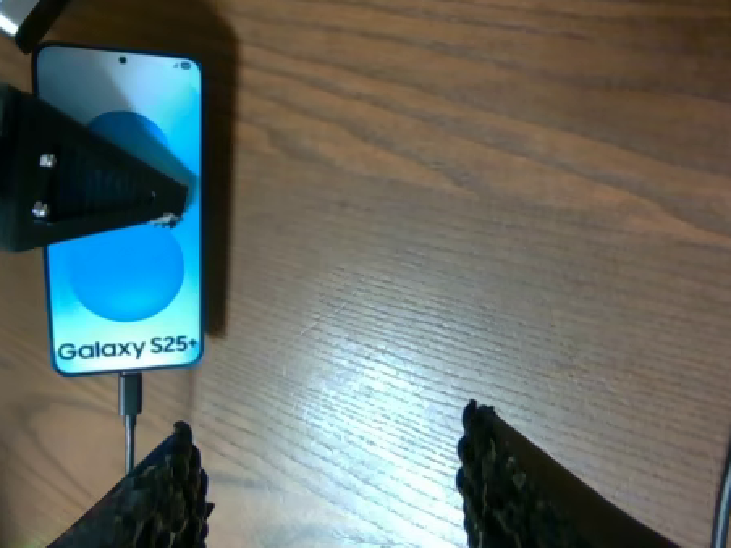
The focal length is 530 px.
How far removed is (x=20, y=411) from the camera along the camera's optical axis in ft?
1.159

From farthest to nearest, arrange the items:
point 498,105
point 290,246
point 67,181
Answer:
point 290,246, point 498,105, point 67,181

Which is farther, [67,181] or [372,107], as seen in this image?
[372,107]

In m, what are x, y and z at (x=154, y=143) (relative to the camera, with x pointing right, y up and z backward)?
(-0.100, 0.062, -0.240)

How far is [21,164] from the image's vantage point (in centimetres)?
19.3

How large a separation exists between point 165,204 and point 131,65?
6.5 cm

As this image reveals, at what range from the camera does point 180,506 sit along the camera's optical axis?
0.087 meters

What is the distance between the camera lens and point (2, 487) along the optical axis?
0.372m

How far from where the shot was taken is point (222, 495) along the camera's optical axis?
303 millimetres

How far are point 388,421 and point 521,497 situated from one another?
0.193 metres

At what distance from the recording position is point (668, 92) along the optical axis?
0.210 metres

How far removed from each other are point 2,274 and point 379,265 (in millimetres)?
272

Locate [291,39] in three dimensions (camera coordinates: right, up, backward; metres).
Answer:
(-0.036, 0.114, -0.253)

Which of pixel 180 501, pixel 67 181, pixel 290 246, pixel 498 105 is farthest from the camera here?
pixel 290 246

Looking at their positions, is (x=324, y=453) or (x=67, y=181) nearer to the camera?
(x=67, y=181)

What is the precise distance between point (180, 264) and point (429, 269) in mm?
121

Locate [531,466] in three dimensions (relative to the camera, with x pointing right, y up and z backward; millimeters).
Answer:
(23, -28, -77)

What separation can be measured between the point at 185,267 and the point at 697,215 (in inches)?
8.68

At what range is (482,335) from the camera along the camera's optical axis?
0.799 feet

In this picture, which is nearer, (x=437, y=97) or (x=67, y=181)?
(x=67, y=181)

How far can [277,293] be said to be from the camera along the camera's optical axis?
0.274m

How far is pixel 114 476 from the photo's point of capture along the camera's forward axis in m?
0.331

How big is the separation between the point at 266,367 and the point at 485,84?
0.177 meters
